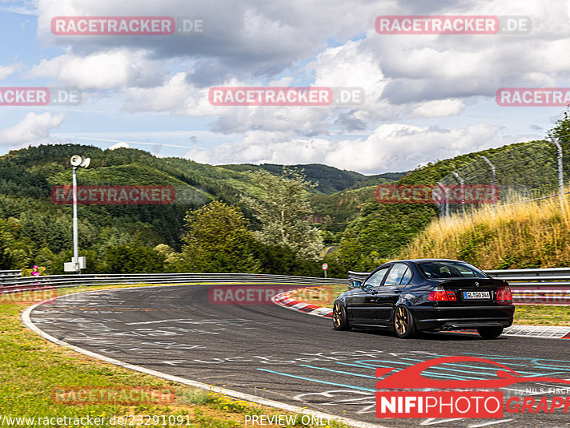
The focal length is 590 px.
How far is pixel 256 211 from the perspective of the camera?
7540 centimetres

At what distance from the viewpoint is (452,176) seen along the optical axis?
2165 cm

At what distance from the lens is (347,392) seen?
19.9ft

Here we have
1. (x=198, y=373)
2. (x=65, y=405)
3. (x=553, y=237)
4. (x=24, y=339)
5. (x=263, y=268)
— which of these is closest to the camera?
(x=65, y=405)

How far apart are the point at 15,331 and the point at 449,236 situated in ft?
49.0

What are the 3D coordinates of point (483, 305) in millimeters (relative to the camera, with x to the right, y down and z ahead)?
(3325, 1539, 9943)

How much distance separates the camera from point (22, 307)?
18.6m

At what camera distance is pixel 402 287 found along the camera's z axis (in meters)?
10.7

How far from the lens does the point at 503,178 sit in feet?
62.5

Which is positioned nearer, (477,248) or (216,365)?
(216,365)

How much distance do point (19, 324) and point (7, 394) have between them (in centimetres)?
809

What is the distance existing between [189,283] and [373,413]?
41.2 m

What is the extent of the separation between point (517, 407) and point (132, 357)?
18.2 ft

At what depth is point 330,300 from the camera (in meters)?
22.5

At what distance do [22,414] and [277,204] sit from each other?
231ft

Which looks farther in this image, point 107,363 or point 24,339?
point 24,339

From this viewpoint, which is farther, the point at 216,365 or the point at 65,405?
the point at 216,365

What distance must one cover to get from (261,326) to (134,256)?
142 ft

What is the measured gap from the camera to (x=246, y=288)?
35.7 metres

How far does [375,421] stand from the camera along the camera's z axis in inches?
195

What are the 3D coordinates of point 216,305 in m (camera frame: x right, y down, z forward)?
(-2.32, 3.11, 20.15)

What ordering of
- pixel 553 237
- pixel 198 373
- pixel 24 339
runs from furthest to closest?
pixel 553 237, pixel 24 339, pixel 198 373

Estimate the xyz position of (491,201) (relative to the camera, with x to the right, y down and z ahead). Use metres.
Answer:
(6.97, -0.42, 20.04)
